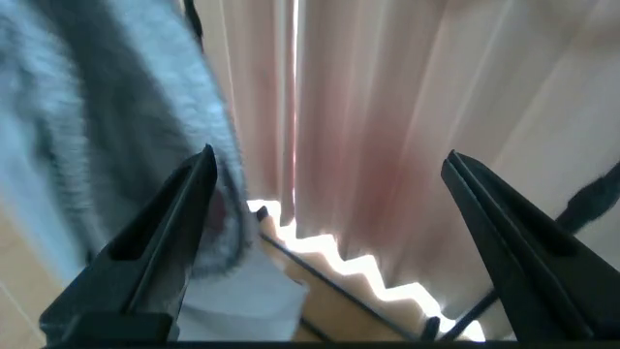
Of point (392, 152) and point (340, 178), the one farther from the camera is point (340, 178).
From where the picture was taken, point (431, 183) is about 77.2 centimetres away.
